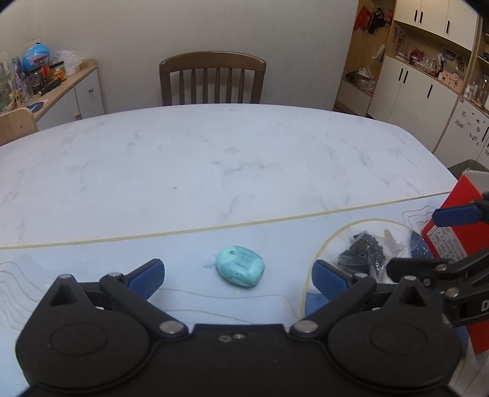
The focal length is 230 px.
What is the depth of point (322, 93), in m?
1.142
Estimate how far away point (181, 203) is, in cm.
23.7
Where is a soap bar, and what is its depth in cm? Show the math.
Location: (241, 266)
Opposite edges: (217, 255), (261, 275)
Span in pixels = √((261 - 217)² + (275 - 255)²) = 48 px
Actual span ≈ 3.8 cm
Distance from the camera = focal length · actual span / span in pixels = 230 · 3.8 / 48 = 18.2 cm
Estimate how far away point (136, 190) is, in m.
0.244
